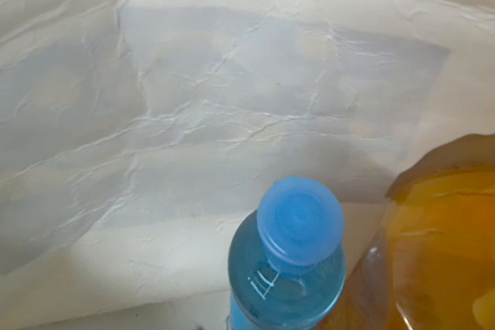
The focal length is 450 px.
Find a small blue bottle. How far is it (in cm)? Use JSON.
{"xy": [285, 248], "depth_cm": 16.1}
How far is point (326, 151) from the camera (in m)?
0.248
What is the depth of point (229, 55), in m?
0.193
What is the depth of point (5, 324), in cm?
27.2
